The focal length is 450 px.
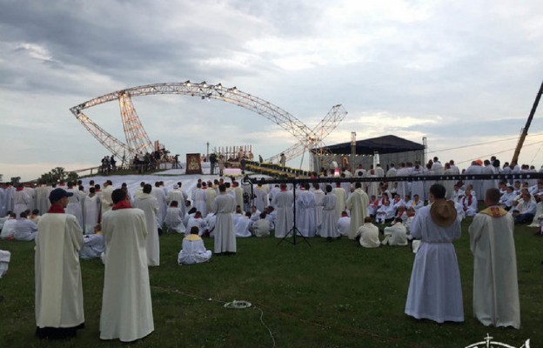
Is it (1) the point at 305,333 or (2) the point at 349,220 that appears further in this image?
(2) the point at 349,220

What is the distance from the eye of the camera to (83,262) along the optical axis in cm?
1125

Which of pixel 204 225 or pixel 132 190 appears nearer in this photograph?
pixel 204 225

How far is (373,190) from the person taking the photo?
22.6m

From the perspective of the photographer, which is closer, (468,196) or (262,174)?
(468,196)

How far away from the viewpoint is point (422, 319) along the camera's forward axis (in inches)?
264

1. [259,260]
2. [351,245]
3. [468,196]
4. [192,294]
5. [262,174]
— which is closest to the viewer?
[192,294]

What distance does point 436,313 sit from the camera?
6.59 metres

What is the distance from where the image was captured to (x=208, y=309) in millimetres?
7379

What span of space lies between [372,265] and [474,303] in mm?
3838

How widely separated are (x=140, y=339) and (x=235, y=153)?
40.5m

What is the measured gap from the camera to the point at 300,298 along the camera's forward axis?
7863 mm

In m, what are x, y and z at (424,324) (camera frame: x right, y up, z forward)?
(2.24, -2.22, 6.55)

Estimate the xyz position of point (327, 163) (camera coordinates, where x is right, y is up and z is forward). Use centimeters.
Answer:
(490, 87, 3891)

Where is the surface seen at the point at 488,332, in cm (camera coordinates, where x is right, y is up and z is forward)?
(302, -221, 620)

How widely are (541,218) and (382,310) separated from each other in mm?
9028

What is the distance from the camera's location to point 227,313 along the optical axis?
7.12 m

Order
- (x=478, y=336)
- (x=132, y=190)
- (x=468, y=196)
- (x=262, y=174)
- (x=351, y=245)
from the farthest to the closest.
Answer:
(x=262, y=174), (x=132, y=190), (x=468, y=196), (x=351, y=245), (x=478, y=336)

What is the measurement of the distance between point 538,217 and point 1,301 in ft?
50.2

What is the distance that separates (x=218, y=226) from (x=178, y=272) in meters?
2.33

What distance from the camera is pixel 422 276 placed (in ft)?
21.8

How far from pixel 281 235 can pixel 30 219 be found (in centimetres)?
889

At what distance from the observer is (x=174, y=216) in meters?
17.0
